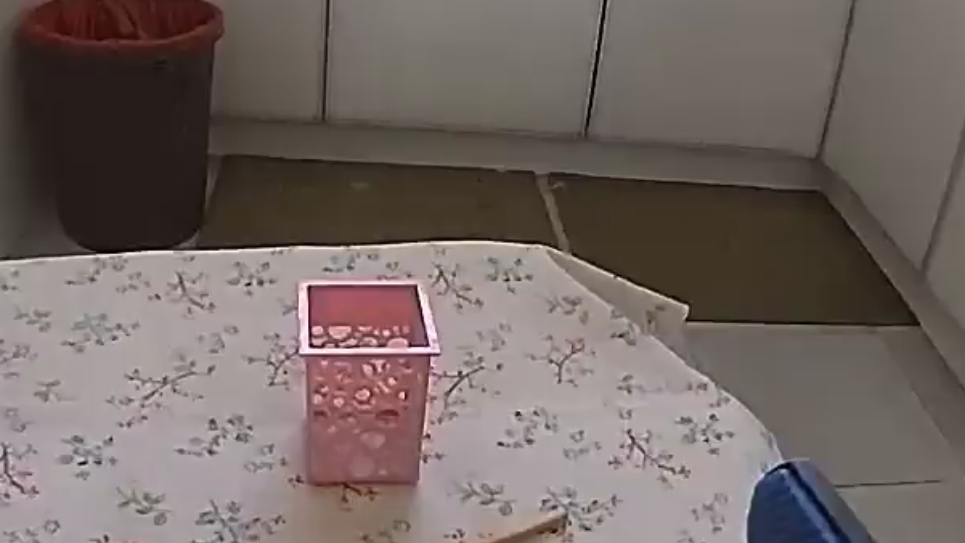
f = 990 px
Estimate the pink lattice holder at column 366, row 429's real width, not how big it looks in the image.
It's about 6.9 centimetres across.
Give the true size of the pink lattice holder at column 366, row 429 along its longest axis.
About 12.3 centimetres.
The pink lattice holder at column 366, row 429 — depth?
56.6 centimetres or so.
